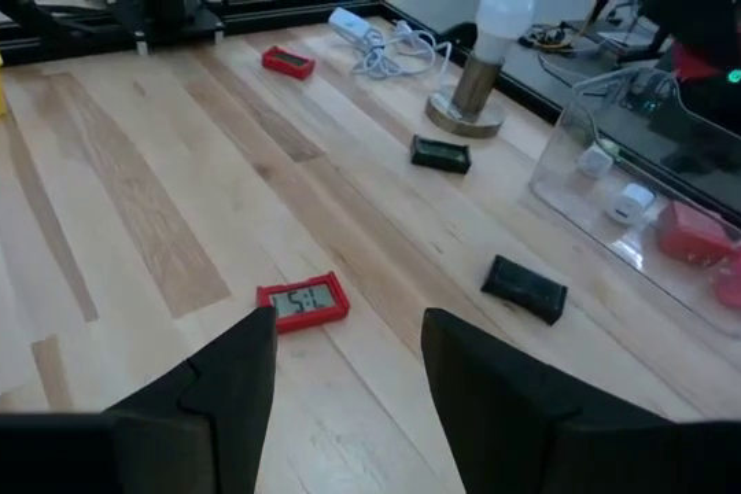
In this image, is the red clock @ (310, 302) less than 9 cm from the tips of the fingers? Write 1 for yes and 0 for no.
0
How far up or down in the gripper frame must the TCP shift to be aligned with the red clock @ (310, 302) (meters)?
down: 0.093
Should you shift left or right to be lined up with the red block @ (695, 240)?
right
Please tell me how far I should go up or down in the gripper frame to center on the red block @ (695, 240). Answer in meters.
down: 0.077
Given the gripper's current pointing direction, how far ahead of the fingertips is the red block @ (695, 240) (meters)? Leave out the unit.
0.281
